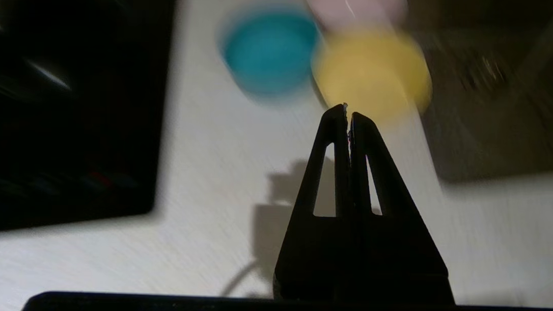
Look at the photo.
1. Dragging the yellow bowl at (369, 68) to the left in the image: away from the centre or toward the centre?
toward the centre
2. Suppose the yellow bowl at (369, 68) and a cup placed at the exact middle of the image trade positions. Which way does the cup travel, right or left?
right
